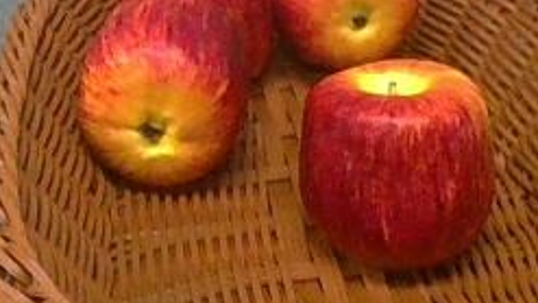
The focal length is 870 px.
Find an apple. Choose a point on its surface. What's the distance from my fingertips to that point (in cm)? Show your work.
Where the fingertips would meet: pixel (302, 261), depth: about 10.2 cm
Apple: pixel (397, 175), depth: about 26.8 cm
Ahead = object depth - fingertip depth = 26.8 - 10.2 = 16.6 cm
Right of the fingertips: about 4.4 cm
Down from the fingertips: about 0.9 cm
Total distance = sqrt(ahead^2 + right^2 + down^2) = sqrt(16.6^2 + 4.4^2 + 0.9^2) = 17.2 cm
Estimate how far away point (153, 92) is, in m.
0.311
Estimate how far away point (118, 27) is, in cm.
32.2
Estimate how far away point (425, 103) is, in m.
0.274
